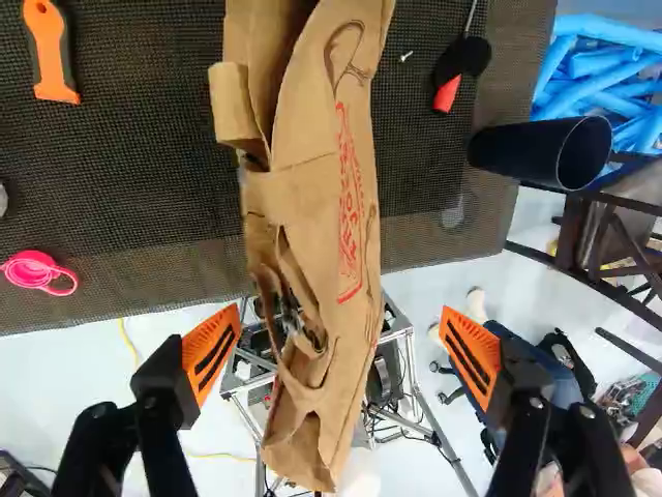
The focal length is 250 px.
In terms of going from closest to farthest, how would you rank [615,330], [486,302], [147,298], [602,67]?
[147,298] → [602,67] → [486,302] → [615,330]

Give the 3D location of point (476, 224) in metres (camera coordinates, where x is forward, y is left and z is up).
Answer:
(0.502, -0.277, 0.070)

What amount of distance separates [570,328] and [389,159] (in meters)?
2.542

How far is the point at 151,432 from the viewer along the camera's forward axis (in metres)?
0.092

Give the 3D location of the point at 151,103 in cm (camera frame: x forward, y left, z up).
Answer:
(30.3, 23.6, 19.4)

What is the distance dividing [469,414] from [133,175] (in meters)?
2.679

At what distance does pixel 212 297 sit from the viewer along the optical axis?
42.7 centimetres

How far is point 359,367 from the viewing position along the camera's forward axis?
0.250m

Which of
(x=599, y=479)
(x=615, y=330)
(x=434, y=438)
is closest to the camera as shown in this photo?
(x=599, y=479)

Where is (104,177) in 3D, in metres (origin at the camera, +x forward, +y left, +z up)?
(0.321, 0.311, 0.107)

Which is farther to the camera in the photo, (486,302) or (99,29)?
(486,302)

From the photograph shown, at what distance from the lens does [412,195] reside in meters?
0.441

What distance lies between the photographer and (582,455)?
8.5cm

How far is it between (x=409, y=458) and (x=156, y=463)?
2.689m

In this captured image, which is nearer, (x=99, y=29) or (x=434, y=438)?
(x=99, y=29)

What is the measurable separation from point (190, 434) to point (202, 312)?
2.809 ft

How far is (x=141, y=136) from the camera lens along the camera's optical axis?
314mm

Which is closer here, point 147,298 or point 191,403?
point 191,403

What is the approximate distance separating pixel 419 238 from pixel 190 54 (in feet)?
1.436

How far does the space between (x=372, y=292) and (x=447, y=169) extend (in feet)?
0.903

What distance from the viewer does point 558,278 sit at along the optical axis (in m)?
1.693

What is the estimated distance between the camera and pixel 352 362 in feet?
0.782

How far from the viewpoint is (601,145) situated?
303 mm
